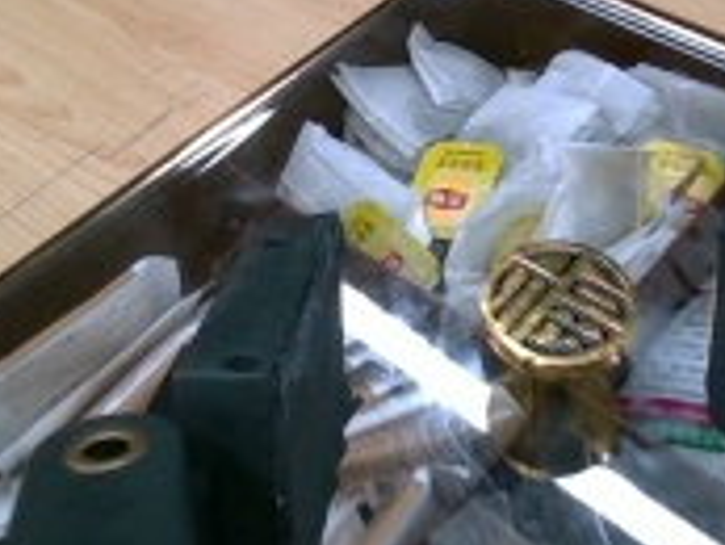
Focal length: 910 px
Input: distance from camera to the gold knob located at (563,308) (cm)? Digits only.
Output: 18.7
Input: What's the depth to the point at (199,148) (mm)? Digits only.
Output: 267
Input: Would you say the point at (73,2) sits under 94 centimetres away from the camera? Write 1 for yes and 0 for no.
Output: 1
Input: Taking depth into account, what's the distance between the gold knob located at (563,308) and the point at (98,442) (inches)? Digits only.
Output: 5.2
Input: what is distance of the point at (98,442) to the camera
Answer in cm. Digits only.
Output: 7.1
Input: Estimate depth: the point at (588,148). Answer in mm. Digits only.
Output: 253
